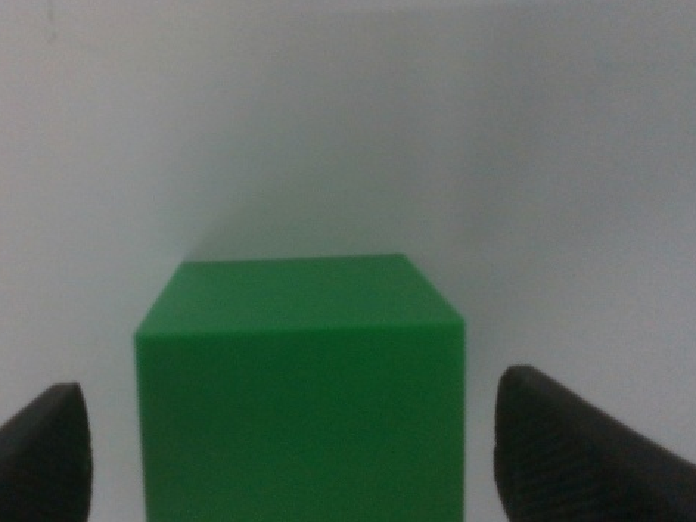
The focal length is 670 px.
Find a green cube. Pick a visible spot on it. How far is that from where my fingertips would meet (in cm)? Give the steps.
Where the fingertips would meet: at (298, 430), depth ≈ 11.9 cm
Green cube: at (300, 351), depth ≈ 10.9 cm
Ahead = object depth - fingertip depth = 10.9 - 11.9 = -1.0 cm
Right of the fingertips ≈ 0.0 cm
Down from the fingertips ≈ -1.6 cm
Straight-line distance = √(ahead² + right² + down²) = √((-1.0)² + 0.0² + (-1.6)²) = 1.9 cm
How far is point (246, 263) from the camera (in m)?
0.157
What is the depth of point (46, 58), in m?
0.150
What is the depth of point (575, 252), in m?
0.158
